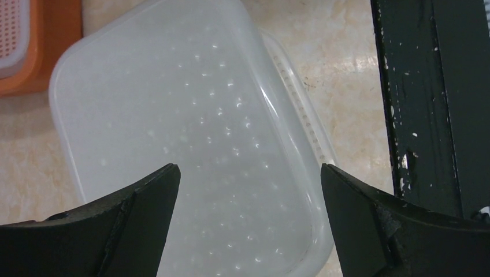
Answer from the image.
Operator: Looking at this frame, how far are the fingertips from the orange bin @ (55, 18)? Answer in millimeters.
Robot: 403
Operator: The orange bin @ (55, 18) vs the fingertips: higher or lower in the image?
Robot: higher
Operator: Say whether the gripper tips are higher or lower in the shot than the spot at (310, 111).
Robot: lower
